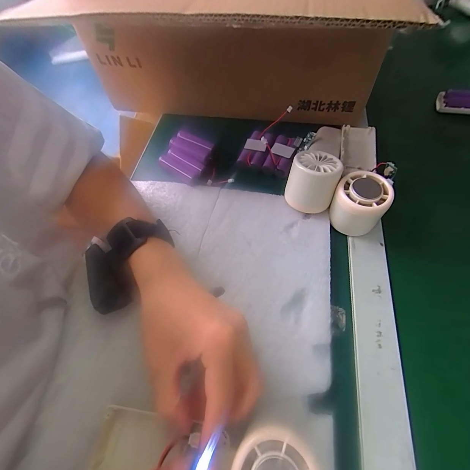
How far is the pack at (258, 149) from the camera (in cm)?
35.5
